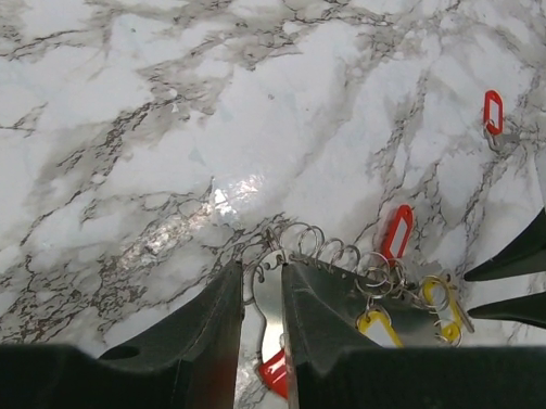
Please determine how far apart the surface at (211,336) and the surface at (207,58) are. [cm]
21.3 cm.
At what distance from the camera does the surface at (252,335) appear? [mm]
233 mm.
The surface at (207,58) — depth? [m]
0.261 m.
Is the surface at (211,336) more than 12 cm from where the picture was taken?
No.
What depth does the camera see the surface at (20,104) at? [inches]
8.0 in.
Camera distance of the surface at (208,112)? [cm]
25.2 cm.
